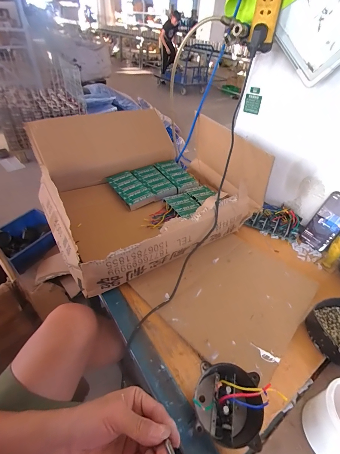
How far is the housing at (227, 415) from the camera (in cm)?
34.1
